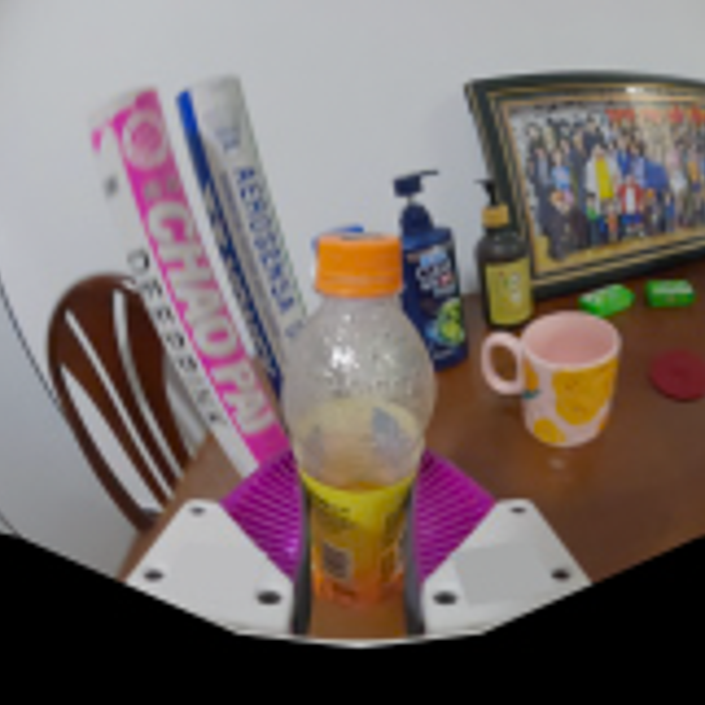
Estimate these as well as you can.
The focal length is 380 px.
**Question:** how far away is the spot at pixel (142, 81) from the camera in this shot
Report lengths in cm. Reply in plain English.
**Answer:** I'd estimate 49.3cm.

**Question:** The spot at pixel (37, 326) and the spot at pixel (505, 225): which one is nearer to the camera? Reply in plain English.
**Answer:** It's the spot at pixel (505, 225).

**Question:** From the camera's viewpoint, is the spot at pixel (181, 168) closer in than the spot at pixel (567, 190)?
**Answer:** Nope

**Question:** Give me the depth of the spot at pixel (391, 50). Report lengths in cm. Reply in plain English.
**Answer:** It's roughly 46.1cm from the lens.

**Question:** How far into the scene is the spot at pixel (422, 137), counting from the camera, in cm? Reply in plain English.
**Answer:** 53.3cm or so.

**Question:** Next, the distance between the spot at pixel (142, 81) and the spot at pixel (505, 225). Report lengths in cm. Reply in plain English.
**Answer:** 68.8cm or so.

